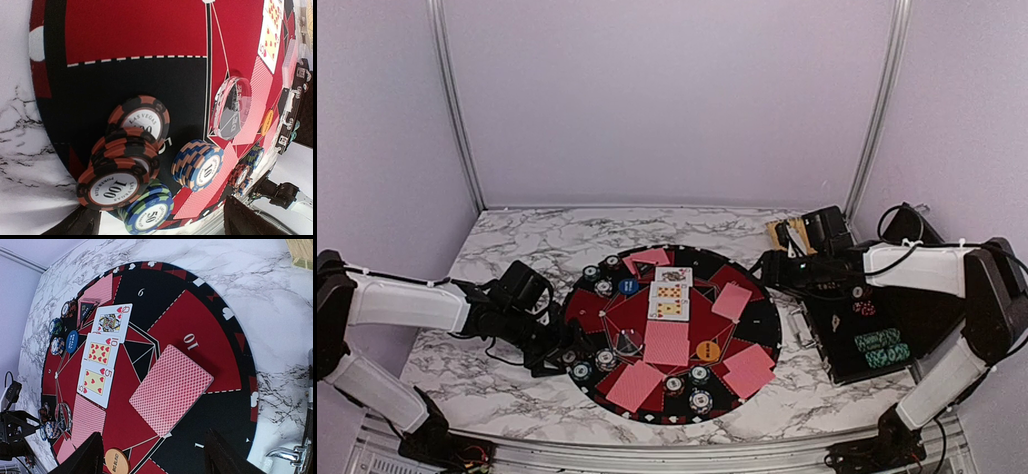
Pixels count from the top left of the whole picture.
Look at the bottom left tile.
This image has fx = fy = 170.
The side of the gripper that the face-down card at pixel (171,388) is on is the right.
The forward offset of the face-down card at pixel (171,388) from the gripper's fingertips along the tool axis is 0.084 metres.
